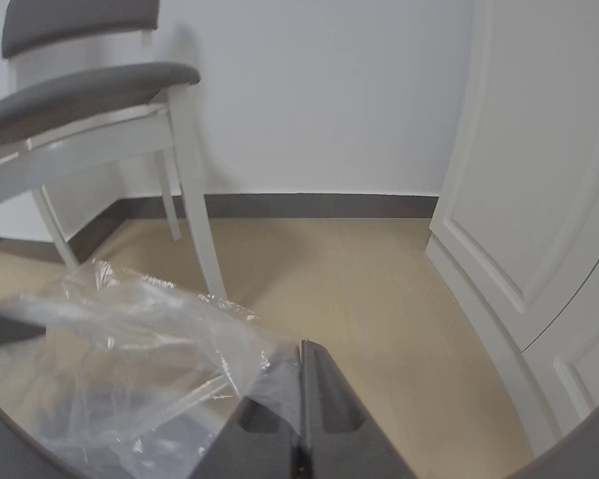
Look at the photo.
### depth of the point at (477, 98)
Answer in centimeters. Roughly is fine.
34

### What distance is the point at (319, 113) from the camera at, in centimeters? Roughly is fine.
59

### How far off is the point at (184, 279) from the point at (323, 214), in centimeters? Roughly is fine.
49

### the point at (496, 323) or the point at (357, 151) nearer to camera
point at (496, 323)

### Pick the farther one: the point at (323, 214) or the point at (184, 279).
point at (323, 214)

